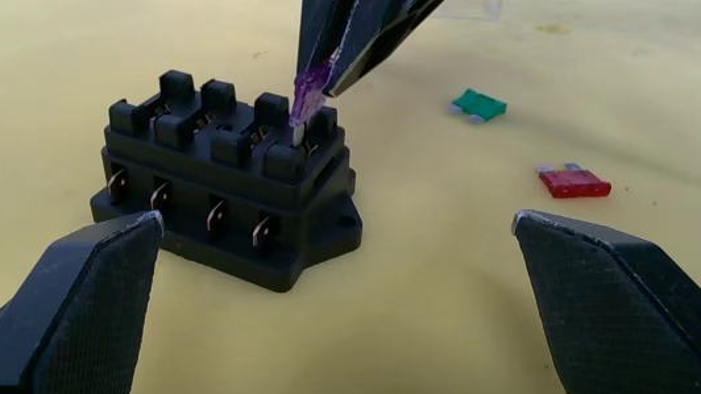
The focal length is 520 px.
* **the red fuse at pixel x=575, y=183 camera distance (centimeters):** 16.8
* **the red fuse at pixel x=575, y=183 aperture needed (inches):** 0.8
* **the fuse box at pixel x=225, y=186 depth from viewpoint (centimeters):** 13.9
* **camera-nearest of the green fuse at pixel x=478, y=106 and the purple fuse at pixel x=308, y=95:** purple fuse
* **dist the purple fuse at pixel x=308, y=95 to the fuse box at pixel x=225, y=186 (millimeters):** 33
